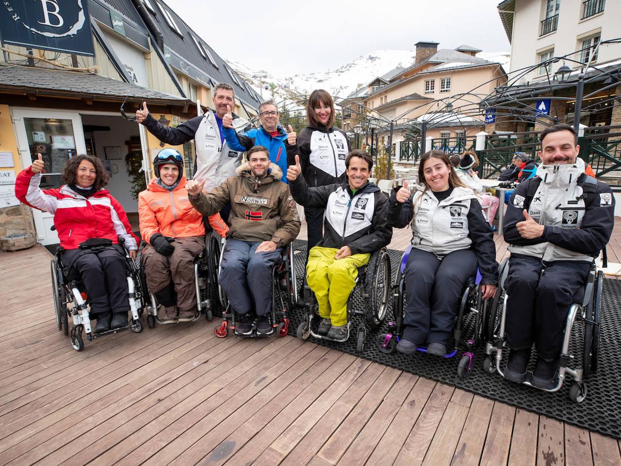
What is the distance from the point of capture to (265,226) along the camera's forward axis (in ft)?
8.71

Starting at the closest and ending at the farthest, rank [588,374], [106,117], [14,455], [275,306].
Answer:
[14,455], [588,374], [275,306], [106,117]

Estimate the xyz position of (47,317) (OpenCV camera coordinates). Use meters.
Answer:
(-2.24, 0.72, 2.90)

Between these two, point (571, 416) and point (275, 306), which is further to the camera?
point (275, 306)

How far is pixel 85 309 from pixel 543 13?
21.6 m

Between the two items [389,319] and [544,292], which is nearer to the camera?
[544,292]

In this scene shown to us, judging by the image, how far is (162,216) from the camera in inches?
107

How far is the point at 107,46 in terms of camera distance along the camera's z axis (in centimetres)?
738

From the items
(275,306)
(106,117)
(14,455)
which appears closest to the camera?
(14,455)

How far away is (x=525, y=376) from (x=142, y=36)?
37.3 ft

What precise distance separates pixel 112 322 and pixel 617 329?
3578 mm

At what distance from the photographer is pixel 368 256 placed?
7.96 ft

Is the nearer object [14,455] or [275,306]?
[14,455]

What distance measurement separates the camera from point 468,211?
7.19 feet

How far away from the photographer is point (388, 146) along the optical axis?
831cm

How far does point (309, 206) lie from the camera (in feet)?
8.96

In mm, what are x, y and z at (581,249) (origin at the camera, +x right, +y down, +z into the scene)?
(1413, 85, 1838)

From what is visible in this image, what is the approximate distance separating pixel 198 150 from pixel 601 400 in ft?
10.5

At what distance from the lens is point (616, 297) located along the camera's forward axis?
119 inches

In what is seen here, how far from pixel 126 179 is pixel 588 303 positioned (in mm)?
8589

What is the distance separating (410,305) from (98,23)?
8.99 meters

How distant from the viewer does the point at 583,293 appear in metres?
1.84

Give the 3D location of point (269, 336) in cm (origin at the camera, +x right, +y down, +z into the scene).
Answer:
(-30, 76, 253)
